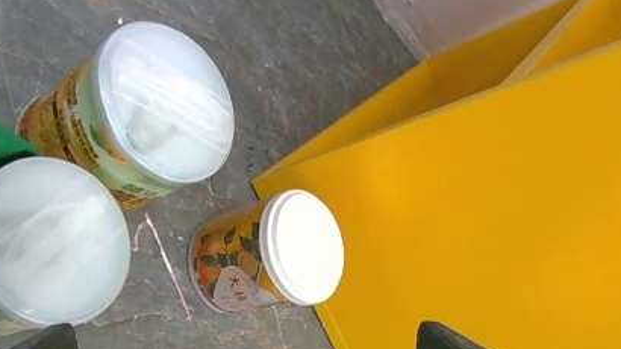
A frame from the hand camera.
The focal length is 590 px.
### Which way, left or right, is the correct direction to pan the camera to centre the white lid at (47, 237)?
left

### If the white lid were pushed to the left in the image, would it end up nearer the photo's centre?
no

